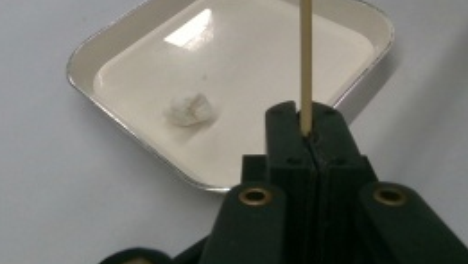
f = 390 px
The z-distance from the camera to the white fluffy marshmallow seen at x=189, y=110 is 20.3 cm.
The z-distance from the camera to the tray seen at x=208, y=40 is 25.2 cm.
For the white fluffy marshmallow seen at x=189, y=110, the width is 2.4 cm.
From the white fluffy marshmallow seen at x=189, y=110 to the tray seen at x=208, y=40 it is 6.7 cm.
